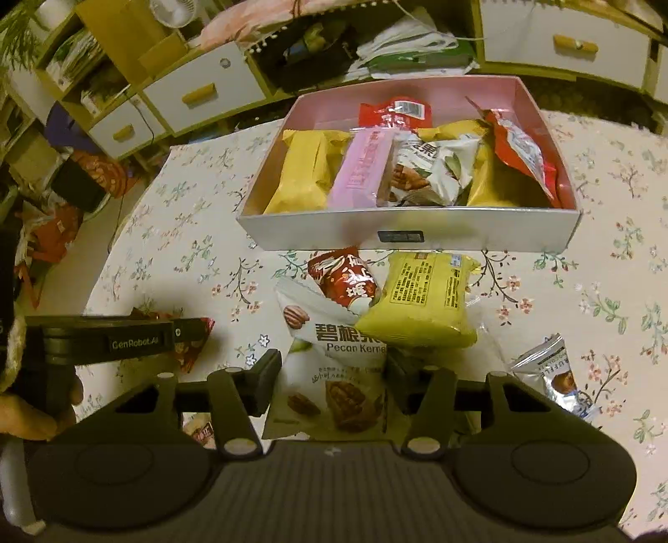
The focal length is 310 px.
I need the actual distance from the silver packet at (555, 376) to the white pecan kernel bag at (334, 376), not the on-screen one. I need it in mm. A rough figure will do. Approximately 122 mm.
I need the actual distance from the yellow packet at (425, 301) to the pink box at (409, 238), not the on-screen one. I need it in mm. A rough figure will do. Approximately 72 mm.
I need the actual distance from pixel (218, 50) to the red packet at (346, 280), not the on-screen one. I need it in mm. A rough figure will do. Approximately 734 mm.
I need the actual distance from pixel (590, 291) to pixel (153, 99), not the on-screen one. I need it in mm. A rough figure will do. Approximately 1047 mm.
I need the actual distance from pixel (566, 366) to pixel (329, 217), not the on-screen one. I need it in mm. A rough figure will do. Approximately 177 mm.
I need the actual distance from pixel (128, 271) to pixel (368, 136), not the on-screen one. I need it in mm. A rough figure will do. Approximately 304 mm.
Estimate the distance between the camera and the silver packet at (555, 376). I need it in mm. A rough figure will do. Approximately 131 mm.
